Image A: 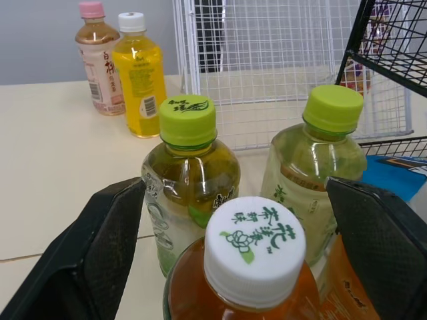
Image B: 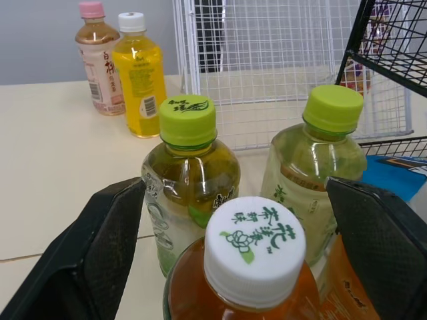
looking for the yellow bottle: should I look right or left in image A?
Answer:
left
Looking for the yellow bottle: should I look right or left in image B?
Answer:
left
